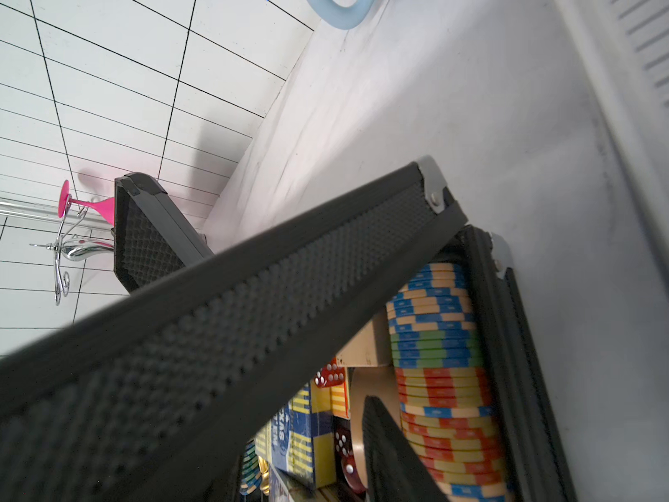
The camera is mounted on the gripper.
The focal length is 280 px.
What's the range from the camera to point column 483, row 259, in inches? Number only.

4.9

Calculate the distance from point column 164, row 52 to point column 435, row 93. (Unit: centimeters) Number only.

37.0

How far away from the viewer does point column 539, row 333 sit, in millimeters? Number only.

132

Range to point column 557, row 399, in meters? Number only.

0.124

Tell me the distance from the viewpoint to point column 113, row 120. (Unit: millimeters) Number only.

432

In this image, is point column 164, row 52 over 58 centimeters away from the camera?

no

